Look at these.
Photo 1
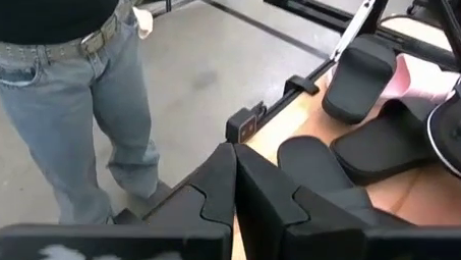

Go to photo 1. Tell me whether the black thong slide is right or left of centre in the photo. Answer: right
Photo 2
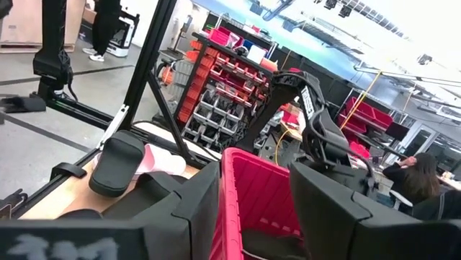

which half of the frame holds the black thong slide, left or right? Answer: left
